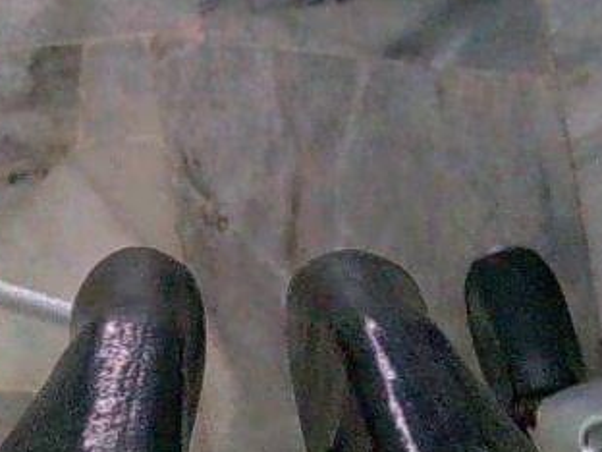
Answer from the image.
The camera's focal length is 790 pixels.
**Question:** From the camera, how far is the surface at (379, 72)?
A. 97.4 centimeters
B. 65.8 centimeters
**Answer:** B

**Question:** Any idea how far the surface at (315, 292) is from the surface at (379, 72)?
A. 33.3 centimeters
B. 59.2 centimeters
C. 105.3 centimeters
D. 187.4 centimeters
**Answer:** B

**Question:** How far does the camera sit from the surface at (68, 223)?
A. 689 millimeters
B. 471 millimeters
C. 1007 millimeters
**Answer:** A

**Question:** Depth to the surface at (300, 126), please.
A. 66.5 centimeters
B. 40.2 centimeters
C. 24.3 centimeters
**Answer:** A

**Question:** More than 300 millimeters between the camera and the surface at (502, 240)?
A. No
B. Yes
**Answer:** B

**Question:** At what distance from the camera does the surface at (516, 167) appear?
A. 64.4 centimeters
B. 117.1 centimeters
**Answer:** A

